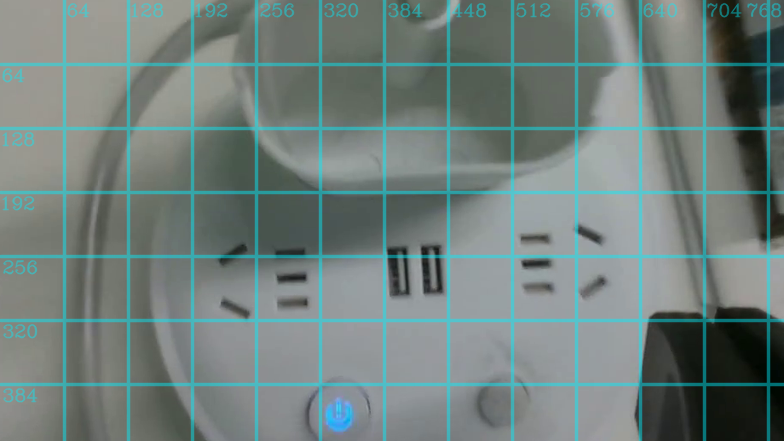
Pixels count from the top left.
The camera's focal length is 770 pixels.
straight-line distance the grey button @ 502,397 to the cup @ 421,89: 8 cm.
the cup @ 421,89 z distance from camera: 20 cm.
